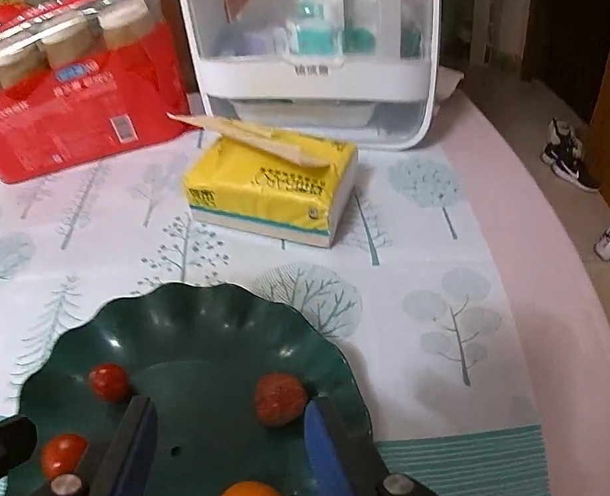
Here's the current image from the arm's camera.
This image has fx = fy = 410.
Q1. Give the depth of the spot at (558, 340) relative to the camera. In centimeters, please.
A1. Its depth is about 27.5 centimeters.

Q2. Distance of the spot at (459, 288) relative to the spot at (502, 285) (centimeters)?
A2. Estimated: 4.2 centimeters.

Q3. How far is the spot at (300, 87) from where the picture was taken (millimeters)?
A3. Its depth is about 374 millimeters.

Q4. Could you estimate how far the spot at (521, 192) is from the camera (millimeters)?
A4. About 397 millimeters from the camera.

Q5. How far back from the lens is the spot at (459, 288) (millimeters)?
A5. It's roughly 311 millimeters from the lens.

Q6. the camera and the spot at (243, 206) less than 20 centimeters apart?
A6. No

